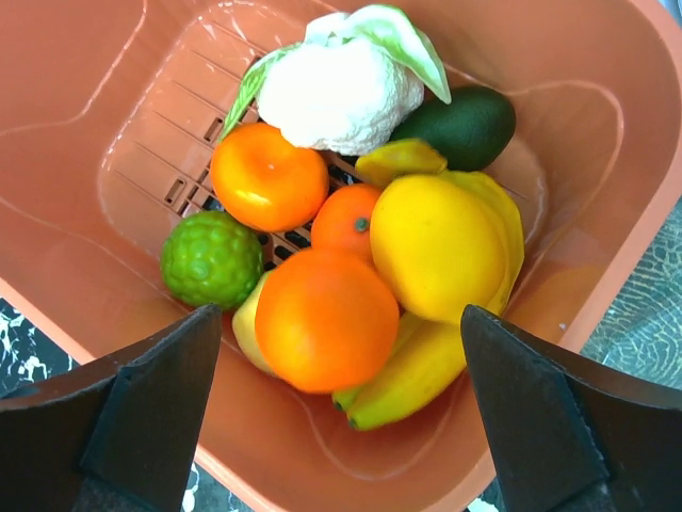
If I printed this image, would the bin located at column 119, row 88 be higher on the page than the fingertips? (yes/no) Yes
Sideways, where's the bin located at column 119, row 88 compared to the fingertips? 18.9 cm to the left
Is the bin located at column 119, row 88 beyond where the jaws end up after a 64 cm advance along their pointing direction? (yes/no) No
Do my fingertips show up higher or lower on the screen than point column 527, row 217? Lower
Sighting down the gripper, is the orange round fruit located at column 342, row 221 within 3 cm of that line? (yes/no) No
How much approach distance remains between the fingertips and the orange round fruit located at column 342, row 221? 11.9 cm
